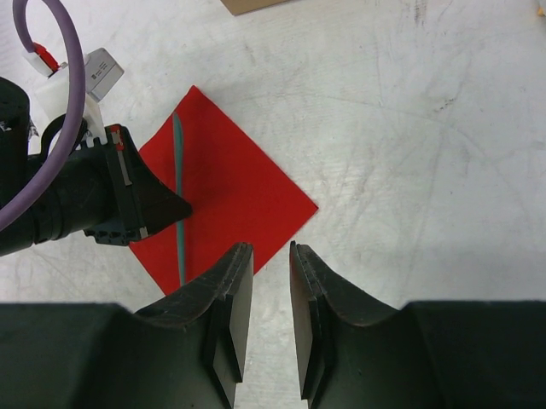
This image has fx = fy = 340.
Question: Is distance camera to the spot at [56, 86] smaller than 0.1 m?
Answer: nope

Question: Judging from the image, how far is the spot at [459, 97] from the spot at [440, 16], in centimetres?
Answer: Looks like 7.5 cm.

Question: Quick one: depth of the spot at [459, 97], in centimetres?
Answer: I'd say 28.6 cm.

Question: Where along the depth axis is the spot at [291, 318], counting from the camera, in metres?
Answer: That's 0.336 m.

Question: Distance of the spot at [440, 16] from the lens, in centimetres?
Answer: About 29.3 cm from the camera.

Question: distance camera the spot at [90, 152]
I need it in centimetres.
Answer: Somewhere near 26.4 cm.

